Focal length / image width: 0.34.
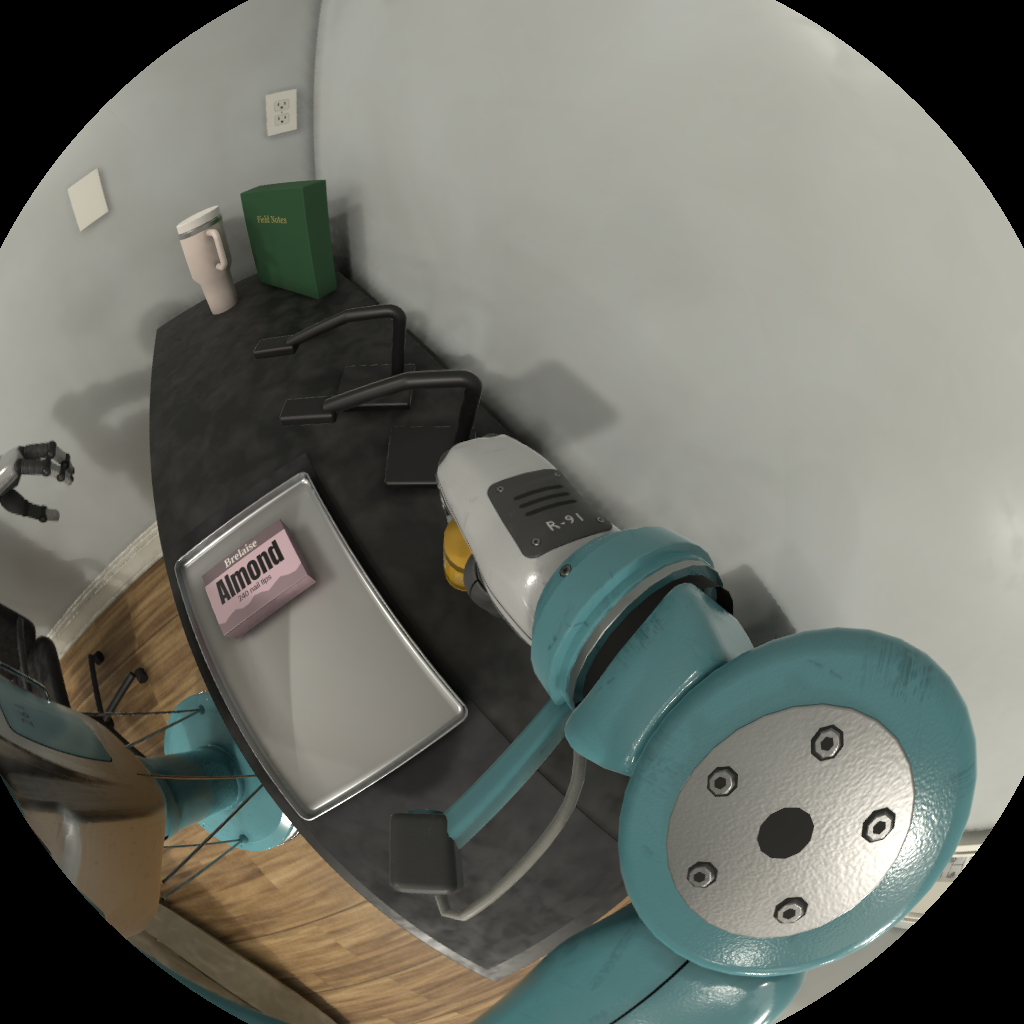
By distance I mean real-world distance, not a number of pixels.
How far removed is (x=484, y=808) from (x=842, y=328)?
0.915 feet

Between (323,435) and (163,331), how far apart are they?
0.66 metres

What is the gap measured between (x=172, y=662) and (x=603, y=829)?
1409 millimetres

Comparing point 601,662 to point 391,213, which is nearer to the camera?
point 601,662

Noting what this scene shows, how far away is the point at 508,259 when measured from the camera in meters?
0.29

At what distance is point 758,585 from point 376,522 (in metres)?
0.39

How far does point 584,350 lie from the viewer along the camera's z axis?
11.61 inches

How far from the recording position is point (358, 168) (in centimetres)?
34.2

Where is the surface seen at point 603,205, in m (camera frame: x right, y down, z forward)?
(0.070, -0.233, 0.185)

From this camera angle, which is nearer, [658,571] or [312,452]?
[658,571]

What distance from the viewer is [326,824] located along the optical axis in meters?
0.19

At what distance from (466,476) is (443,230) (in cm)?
38.3

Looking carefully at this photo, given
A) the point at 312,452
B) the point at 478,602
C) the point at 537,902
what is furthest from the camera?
the point at 312,452

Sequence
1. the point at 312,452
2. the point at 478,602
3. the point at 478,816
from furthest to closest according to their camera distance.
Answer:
the point at 312,452 → the point at 478,602 → the point at 478,816

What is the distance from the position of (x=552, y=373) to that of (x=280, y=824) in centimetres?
107.2

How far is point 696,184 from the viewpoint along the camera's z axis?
0.418ft

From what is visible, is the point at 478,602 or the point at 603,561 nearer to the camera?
the point at 603,561

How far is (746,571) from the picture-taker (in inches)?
10.80

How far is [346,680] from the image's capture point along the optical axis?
0.859 feet

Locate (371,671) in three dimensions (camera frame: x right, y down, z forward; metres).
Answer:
(-0.126, 0.143, 0.271)

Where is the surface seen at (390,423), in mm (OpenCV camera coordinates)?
(-148, -108, 397)

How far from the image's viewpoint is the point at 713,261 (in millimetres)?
158

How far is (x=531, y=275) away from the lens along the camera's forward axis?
283 millimetres
